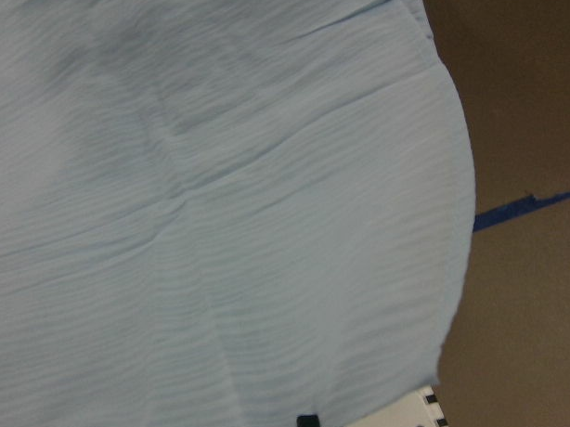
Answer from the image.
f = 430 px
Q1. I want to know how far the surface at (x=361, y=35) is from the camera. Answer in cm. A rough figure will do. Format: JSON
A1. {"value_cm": 25}

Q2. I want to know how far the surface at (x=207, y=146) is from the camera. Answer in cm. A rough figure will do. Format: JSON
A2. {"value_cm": 28}

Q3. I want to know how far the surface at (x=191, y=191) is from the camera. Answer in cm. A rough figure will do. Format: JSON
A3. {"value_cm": 28}

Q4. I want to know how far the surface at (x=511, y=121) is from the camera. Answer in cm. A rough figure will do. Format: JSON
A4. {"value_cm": 25}

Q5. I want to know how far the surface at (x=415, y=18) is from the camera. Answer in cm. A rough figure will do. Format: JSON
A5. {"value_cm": 25}

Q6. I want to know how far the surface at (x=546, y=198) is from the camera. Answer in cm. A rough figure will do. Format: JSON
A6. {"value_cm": 25}

